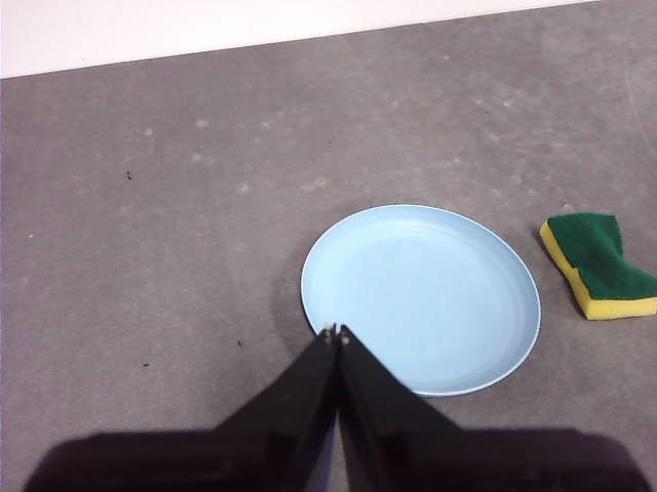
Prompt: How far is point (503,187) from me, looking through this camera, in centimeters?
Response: Point (503,187) sits about 54.0 centimeters away.

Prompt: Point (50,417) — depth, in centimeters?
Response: About 34.0 centimeters.

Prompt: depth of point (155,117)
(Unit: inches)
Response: Estimated at 24.2 inches.

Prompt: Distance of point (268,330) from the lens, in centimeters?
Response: Maybe 39.6 centimeters.

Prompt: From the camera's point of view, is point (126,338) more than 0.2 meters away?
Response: yes

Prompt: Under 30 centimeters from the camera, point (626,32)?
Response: no

